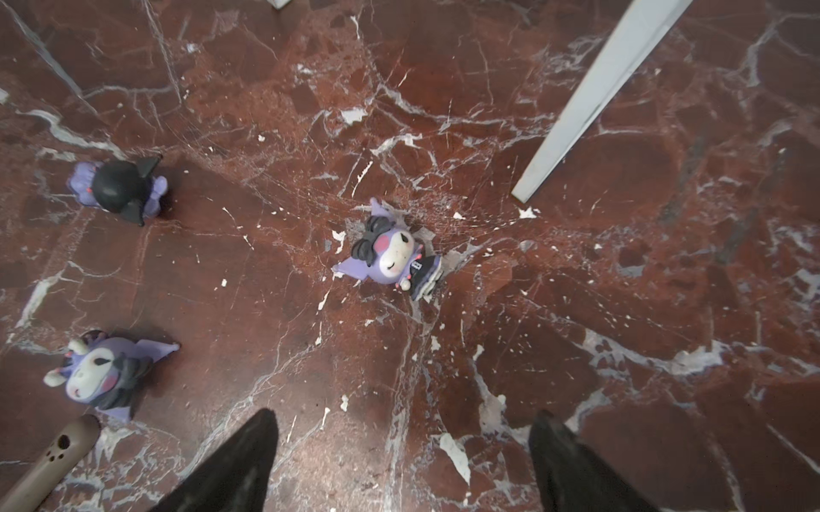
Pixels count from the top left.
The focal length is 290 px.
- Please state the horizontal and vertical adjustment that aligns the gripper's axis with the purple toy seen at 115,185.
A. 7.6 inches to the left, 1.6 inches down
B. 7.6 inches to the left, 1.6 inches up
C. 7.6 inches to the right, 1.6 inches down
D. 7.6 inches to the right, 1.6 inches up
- B
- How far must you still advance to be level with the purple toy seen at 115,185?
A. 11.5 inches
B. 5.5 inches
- B
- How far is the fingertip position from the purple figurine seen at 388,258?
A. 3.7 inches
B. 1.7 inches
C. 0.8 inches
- A
